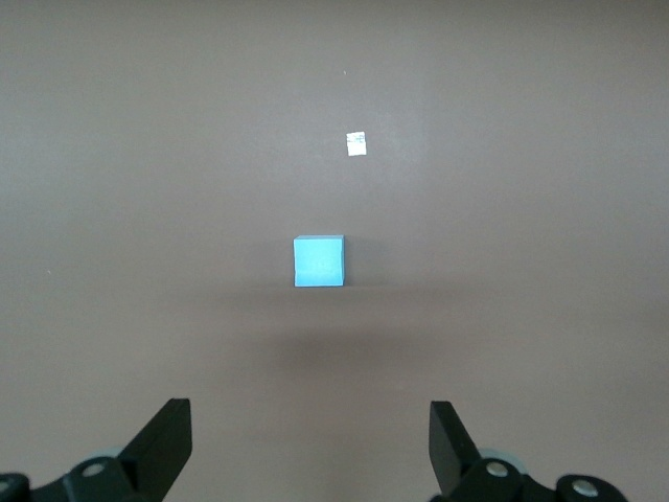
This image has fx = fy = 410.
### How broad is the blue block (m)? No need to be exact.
roughly 0.06 metres

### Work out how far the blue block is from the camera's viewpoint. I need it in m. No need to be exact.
roughly 0.50 metres

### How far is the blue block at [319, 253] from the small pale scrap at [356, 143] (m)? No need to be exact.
roughly 0.16 metres

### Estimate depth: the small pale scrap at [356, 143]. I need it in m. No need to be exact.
roughly 0.54 metres

